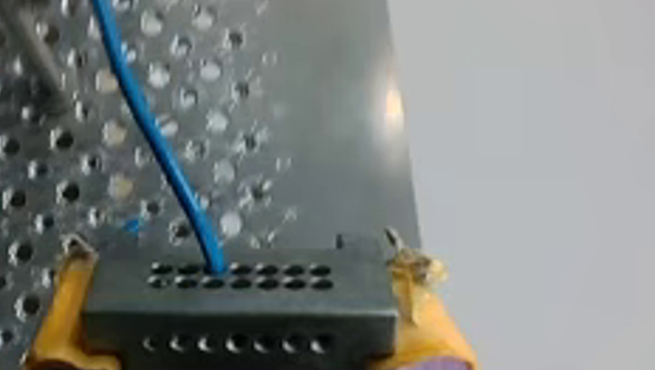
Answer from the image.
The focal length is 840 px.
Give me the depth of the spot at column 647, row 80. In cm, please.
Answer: 37.4 cm.
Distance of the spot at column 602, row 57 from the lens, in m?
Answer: 0.372 m.
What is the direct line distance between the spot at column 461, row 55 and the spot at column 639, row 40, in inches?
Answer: 3.1 in.
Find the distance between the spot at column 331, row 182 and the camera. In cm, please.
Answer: 33.0 cm.
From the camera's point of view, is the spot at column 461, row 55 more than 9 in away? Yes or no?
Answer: Yes.
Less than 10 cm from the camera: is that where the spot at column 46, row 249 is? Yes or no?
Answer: No.
